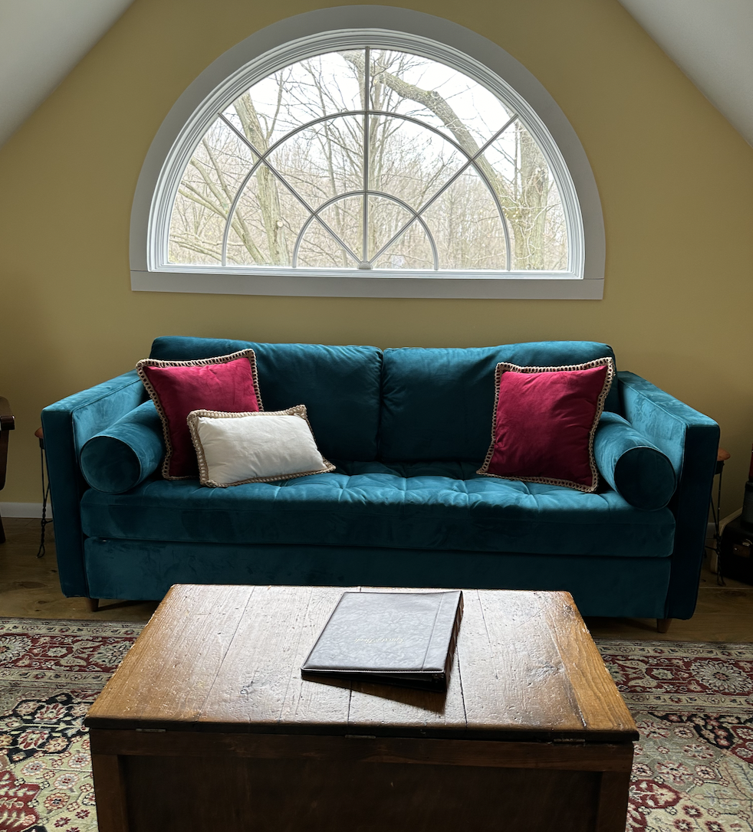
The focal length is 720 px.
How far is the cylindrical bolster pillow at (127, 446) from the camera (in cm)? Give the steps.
Opposite edges: (84, 477), (162, 424)
True size ≈ 33.1 cm
Apparent size = sqrt((162 - 84)^2 + (477 - 424)^2) = 94 px
Distance = focal length * true size / apparent size = 720 * 33.1 / 94 = 253.5 cm
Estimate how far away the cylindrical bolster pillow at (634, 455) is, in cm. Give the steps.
Opposite edges: (594, 433), (669, 500)
True size ≈ 34.6 cm
Apparent size = sqrt((669 - 594)^2 + (500 - 433)^2) = 101 px
Distance = focal length * true size / apparent size = 720 * 34.6 / 101 = 246.7 cm
